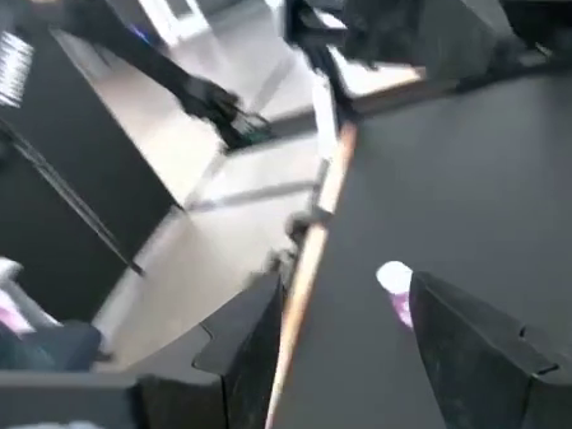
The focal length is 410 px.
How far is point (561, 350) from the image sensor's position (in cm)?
6.1

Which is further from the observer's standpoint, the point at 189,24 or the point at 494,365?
the point at 189,24

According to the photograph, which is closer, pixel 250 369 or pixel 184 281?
pixel 250 369

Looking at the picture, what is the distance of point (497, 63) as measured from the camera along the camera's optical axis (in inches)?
3.86

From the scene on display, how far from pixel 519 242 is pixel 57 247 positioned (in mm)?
2095

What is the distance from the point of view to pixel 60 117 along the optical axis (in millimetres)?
2115

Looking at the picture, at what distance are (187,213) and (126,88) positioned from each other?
3.003 meters

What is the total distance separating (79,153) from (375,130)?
1.929 metres

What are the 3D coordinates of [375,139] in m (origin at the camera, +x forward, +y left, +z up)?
(0.672, -0.147, 0.123)

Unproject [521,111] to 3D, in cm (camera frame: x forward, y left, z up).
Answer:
(55.3, -32.6, 14.3)

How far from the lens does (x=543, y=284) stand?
351 mm

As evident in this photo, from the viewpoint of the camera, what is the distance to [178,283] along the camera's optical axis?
2147 millimetres

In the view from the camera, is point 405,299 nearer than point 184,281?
Yes

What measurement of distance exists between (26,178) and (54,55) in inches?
26.49

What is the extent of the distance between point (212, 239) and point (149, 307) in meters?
0.483

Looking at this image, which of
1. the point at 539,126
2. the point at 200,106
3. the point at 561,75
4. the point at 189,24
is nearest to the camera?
the point at 539,126

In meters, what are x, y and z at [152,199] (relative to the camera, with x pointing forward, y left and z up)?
(2.572, 0.818, 0.093)

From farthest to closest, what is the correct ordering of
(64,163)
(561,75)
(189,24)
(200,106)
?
(189,24) > (64,163) > (200,106) > (561,75)

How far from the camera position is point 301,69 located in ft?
12.363

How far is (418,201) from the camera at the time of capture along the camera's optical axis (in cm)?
50.5

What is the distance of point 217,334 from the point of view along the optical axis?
7.0cm

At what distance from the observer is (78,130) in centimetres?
219.0

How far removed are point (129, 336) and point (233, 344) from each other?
2.135 metres
